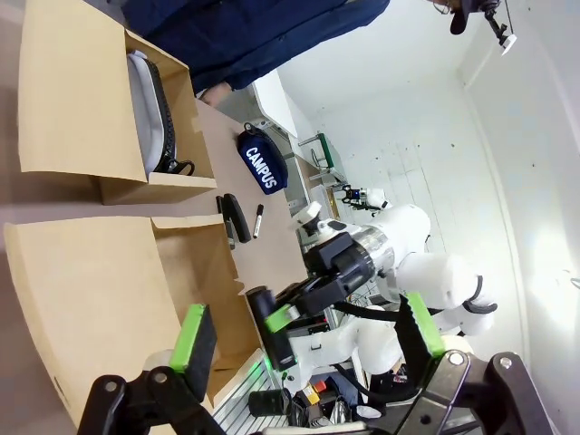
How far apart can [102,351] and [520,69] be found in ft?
10.937

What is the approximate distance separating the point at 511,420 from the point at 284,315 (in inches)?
13.72

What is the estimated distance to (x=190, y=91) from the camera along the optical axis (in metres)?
0.541

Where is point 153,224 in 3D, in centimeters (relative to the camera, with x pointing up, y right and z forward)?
(-0.2, -15.7, 35.7)

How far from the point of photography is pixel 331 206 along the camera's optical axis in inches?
90.68

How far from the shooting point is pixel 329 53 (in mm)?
2680

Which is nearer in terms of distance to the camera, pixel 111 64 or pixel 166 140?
pixel 111 64

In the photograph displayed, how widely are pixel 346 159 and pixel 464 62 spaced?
1.834 metres

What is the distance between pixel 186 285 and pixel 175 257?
4.9cm

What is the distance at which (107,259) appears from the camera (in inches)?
10.31

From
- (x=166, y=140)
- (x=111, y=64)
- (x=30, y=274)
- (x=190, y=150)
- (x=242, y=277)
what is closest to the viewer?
(x=30, y=274)

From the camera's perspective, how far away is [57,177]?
0.322 meters

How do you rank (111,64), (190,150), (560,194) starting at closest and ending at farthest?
(111,64), (190,150), (560,194)

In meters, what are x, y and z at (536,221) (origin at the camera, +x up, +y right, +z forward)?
(0.008, 2.495, 2.682)

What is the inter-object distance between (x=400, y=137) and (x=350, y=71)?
0.981 meters

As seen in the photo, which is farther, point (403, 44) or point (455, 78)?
point (455, 78)

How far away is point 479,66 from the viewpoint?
2.813 meters

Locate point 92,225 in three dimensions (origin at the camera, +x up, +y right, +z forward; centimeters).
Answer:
(-0.2, -17.4, 25.5)

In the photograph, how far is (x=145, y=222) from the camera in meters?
0.340

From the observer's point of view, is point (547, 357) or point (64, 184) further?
point (547, 357)

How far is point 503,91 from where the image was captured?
8.538 feet

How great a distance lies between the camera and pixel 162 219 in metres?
0.373

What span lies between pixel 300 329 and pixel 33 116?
223.2 cm
